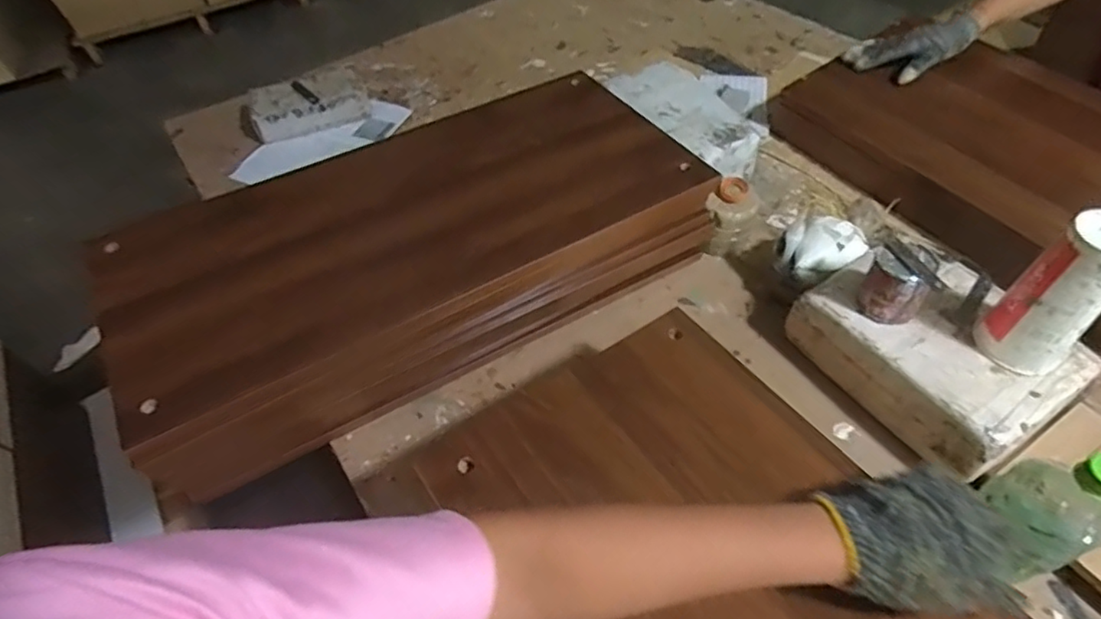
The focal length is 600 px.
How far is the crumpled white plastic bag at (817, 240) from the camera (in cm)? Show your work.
Opposite edges: (778, 243), (869, 247)
Actual span ≈ 12.1 cm
Span in the image = sqrt((869 - 778)^2 + (247 - 243)^2) = 91 px
Depth = focal length * actual span / span in the image = 600 * 12.1 / 91 = 79.8 cm
